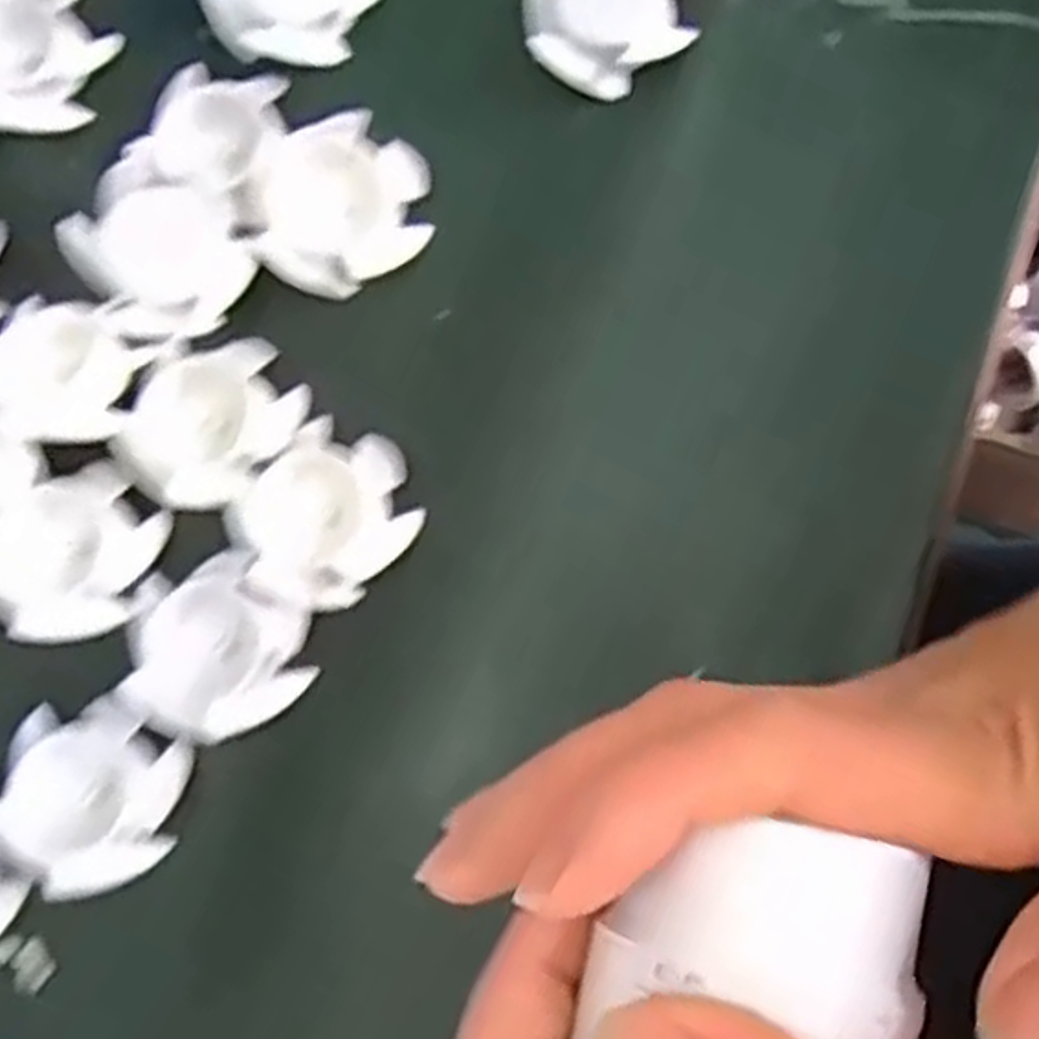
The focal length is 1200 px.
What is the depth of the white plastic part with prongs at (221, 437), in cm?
28.7
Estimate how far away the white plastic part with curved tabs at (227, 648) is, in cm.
27.3
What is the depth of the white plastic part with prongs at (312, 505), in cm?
28.1
